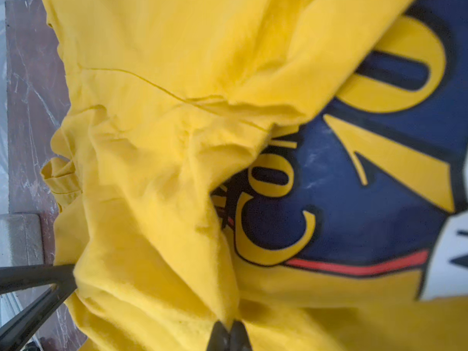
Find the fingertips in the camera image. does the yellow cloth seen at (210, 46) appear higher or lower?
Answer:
higher
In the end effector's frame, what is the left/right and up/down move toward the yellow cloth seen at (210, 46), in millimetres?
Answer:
5mm left, 87mm up
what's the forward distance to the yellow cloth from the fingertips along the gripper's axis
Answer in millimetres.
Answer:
59mm
